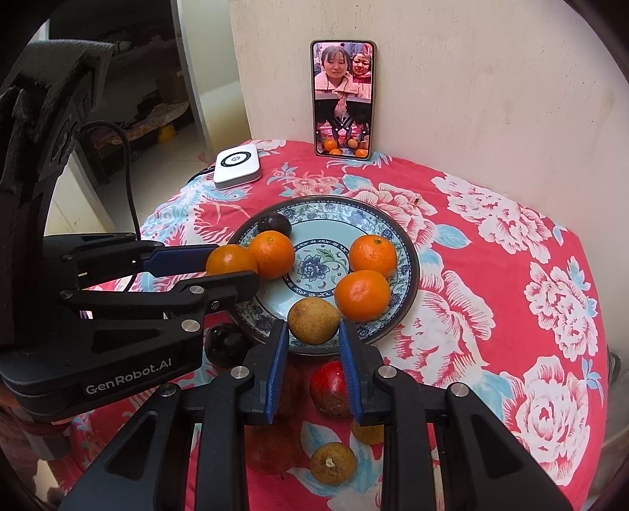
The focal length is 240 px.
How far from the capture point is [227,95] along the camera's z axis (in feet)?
3.756

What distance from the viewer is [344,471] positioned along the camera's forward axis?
8.5 centimetres

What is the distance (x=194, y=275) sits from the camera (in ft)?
0.616

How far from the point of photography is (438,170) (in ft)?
0.885

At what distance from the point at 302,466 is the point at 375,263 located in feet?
0.438

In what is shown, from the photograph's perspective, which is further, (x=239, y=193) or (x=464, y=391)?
(x=239, y=193)

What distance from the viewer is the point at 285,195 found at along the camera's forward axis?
0.814 feet

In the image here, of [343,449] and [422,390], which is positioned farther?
[343,449]

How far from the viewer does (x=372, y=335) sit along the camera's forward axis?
13.6 cm

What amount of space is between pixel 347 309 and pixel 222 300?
0.234 feet

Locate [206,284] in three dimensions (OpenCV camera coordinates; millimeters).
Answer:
(-54, 10, 112)

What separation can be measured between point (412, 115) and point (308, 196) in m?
0.170

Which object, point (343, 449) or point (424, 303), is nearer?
point (343, 449)

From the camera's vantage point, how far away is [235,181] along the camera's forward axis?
26.4 centimetres

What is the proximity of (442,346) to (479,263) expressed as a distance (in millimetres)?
91

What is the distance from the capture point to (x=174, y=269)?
0.137m

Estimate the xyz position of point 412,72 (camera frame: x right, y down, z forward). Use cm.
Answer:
(11.0, -21.8, 19.3)

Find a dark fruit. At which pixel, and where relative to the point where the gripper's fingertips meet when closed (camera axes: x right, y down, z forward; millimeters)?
(226, 344), offset (-53, 11, 1)

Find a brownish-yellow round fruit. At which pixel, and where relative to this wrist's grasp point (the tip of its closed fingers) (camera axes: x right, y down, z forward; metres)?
(313, 320), offset (-0.002, -0.010, -0.016)
